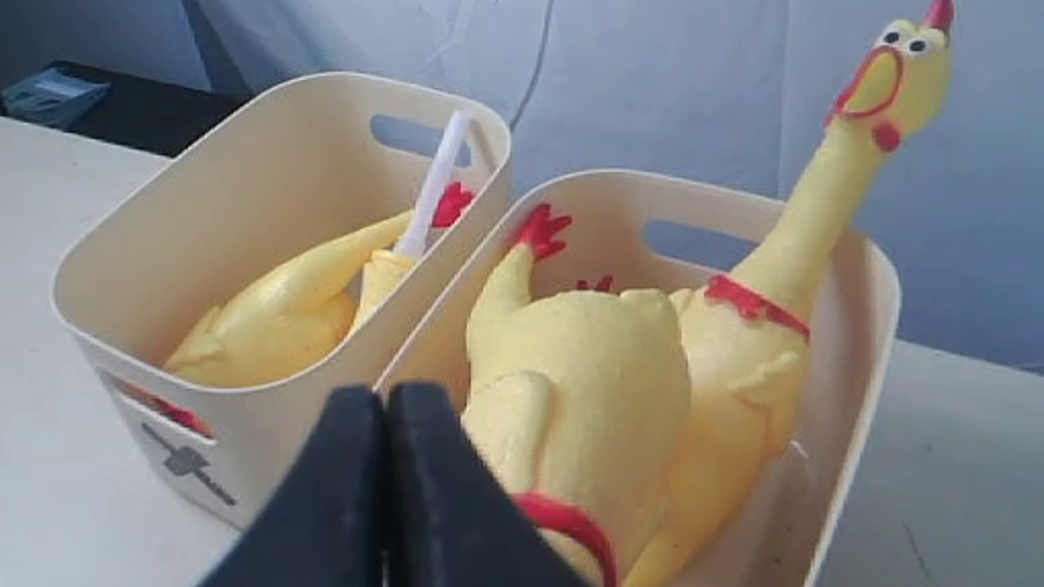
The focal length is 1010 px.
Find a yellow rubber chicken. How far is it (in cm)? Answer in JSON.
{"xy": [578, 403], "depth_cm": 35.9}
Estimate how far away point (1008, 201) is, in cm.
61.8
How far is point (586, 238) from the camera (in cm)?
54.5
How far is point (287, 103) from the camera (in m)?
0.651
